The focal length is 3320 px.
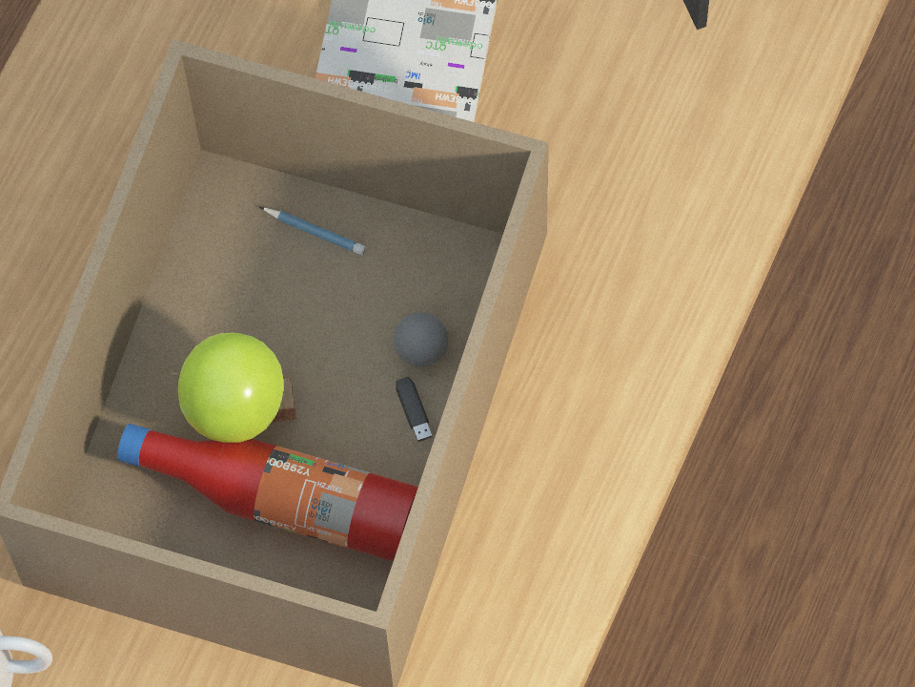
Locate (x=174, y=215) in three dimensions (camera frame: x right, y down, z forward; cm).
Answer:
(-22.7, -10.3, 266.2)

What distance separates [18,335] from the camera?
2.63 meters

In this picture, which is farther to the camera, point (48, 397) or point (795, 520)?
point (795, 520)

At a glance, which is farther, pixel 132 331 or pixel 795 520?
pixel 795 520

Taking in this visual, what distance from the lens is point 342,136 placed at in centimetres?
258.0

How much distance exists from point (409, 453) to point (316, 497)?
0.348 feet

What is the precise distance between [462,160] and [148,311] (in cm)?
28.7

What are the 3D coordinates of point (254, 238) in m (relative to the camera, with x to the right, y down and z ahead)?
(-0.163, -0.084, 2.658)

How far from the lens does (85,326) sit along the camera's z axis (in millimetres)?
2474

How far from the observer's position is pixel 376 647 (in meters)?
2.41

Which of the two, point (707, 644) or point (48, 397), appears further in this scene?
point (707, 644)

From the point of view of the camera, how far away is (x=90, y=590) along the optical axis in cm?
250.5

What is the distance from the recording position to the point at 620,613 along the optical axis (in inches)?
136.93

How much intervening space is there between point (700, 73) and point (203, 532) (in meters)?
0.56

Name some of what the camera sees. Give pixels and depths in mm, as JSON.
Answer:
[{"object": "USB stick", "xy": [413, 408], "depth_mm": 2592}, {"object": "pen", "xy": [316, 231], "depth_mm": 2650}]

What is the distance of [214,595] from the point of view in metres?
2.41

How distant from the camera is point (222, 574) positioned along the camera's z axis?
7.793 ft

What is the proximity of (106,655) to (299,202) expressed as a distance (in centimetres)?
40.2
